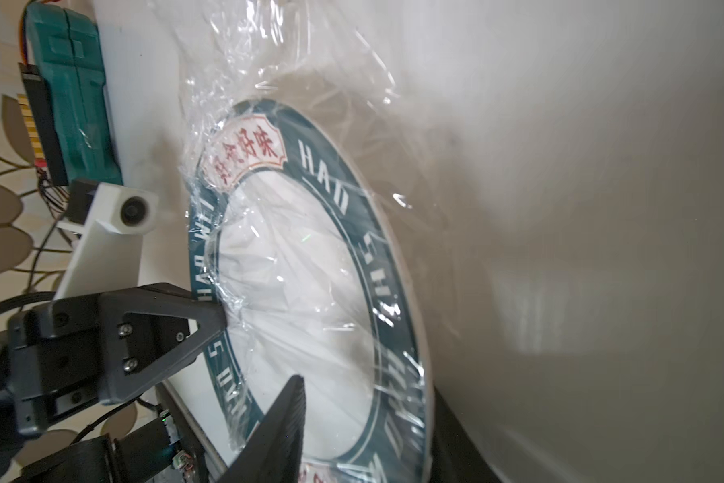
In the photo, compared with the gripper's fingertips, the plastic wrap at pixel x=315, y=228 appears higher.
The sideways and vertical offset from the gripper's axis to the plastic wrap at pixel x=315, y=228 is 0.6 in to the left and 1.8 in up.
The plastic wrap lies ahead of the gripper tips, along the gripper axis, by 1.2 in.
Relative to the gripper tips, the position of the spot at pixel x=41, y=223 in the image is higher.
